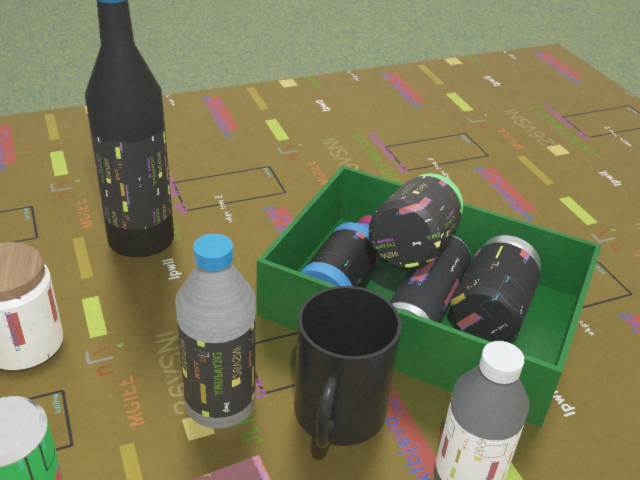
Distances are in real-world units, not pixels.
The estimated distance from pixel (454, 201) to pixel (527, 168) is 0.310 metres.
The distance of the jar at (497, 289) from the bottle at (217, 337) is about 0.283 metres.
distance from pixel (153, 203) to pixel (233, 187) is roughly 0.170 metres
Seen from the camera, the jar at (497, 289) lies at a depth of 0.722 metres.
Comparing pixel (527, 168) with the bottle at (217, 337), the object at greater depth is pixel (527, 168).
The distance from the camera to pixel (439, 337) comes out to 0.683 metres.
